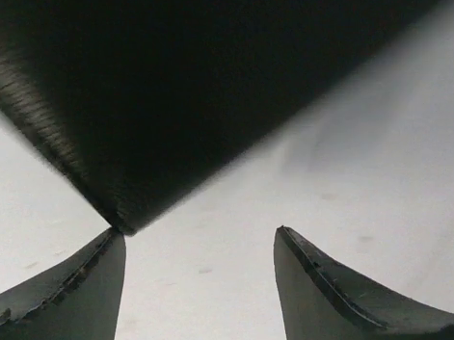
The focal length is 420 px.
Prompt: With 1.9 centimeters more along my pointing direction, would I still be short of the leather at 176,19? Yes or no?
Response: Yes.

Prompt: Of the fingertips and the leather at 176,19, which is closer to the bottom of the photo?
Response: The fingertips.

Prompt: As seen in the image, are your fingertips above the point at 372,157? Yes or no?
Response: No.

